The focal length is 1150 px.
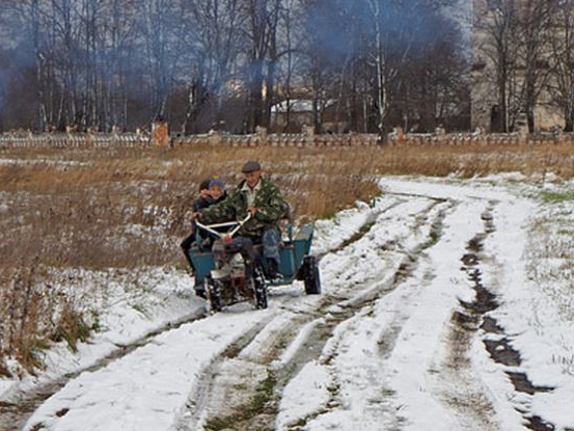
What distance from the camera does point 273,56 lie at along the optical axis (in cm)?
5695

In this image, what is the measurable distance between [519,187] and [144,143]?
25662 mm

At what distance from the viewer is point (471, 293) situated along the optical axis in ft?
42.9

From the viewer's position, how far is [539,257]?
15.5m

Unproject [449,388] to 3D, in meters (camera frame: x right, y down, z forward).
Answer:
(1.21, 1.28, 8.51)

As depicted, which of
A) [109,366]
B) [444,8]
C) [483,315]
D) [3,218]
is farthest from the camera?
[444,8]

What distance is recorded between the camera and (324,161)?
33060 mm

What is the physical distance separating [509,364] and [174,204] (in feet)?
33.7

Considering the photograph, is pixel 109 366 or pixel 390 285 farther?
pixel 390 285

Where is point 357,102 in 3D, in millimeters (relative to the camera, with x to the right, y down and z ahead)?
(3979, -6373, 64716)

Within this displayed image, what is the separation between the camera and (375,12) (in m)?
52.6

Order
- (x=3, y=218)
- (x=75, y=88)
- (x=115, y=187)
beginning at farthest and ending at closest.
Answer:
(x=75, y=88) → (x=115, y=187) → (x=3, y=218)

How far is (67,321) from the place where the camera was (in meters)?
10.2

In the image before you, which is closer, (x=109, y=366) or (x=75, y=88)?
(x=109, y=366)

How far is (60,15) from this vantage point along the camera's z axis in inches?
2594

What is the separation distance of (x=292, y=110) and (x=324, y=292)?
6501 cm

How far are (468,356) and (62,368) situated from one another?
11.0ft

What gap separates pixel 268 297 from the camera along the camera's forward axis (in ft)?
41.3

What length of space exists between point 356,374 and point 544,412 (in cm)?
154

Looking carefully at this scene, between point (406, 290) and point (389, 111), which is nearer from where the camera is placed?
point (406, 290)

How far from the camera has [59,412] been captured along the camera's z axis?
7887mm

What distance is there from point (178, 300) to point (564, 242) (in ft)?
22.5

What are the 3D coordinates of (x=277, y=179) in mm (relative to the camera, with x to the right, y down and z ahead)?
(-216, -856, 27086)
